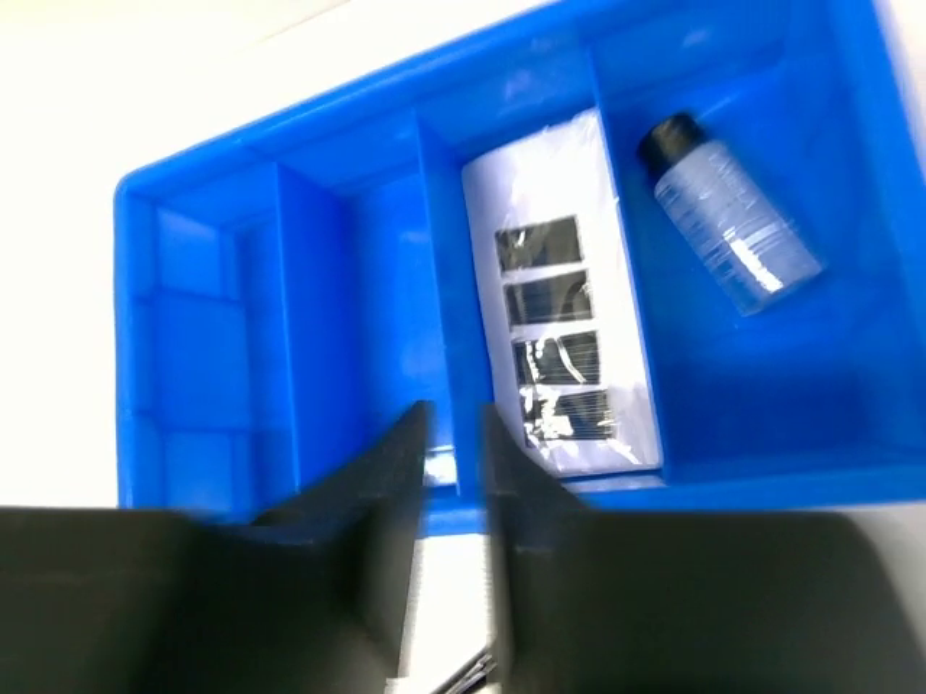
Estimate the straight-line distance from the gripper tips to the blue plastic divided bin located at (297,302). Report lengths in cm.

16.3

